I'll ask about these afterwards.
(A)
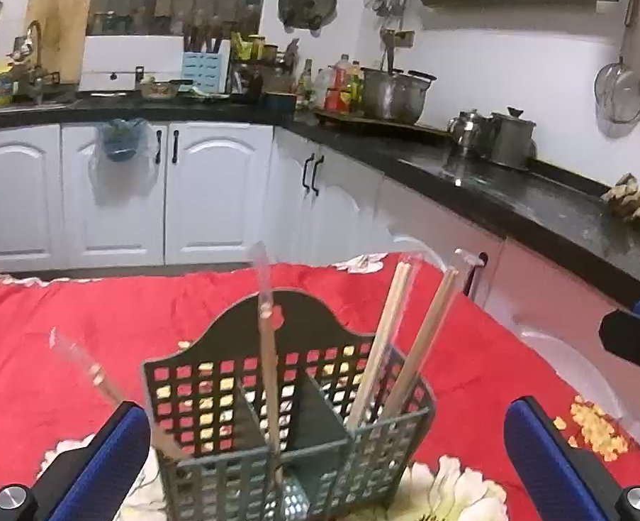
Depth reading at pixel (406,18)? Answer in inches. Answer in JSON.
{"result_in": 69.4}
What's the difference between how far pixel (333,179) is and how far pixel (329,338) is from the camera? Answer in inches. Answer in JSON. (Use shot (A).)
{"result_in": 35.8}
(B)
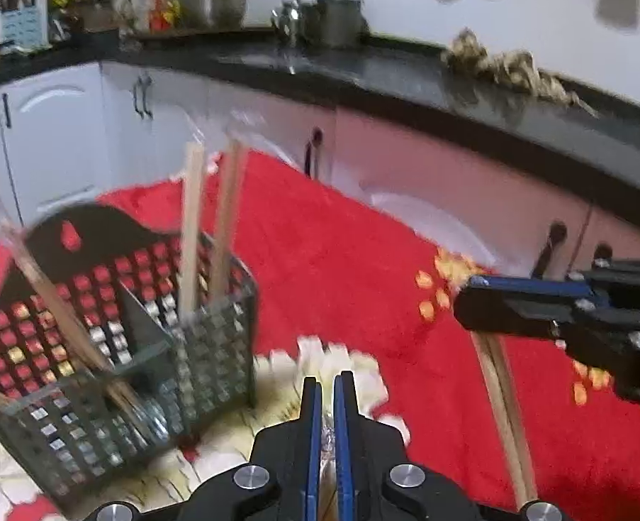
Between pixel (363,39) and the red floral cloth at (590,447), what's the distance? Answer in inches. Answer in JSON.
{"result_in": 47.9}
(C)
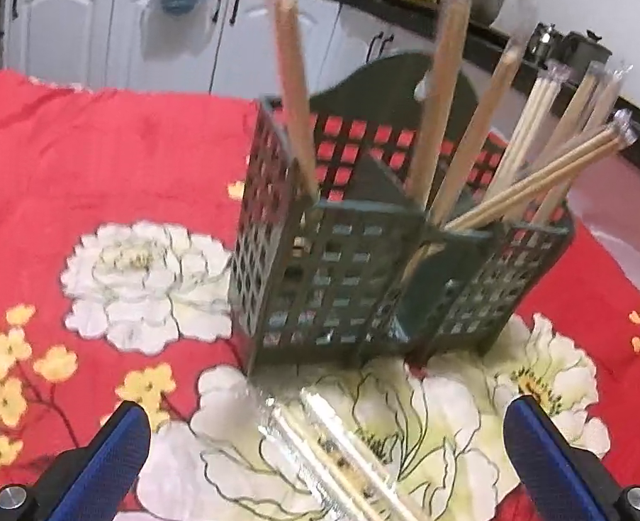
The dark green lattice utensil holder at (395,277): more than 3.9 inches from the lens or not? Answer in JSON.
{"result": true}
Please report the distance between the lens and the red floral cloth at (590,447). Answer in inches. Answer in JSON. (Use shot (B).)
{"result_in": 11.1}
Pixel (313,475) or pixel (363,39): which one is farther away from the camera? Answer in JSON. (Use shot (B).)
{"result": "pixel (363,39)"}
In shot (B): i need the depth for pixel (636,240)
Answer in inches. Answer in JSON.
{"result_in": 14.3}
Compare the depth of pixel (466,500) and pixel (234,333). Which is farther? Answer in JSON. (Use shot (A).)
{"result": "pixel (466,500)"}
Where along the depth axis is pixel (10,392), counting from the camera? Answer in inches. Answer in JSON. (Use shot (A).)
{"result_in": 12.9}
